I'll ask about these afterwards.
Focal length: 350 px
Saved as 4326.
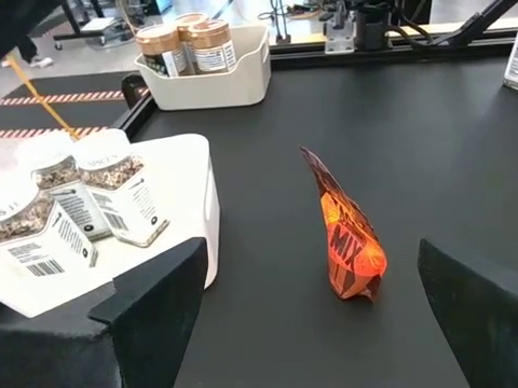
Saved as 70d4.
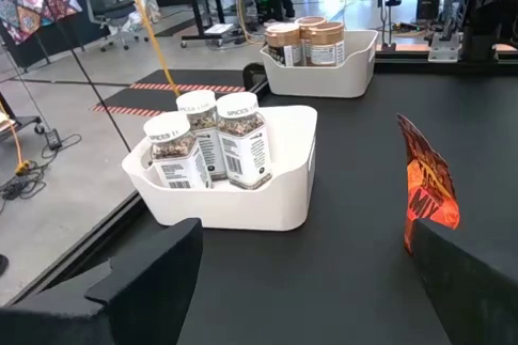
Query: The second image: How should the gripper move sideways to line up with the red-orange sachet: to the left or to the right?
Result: right
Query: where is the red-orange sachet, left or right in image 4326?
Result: right
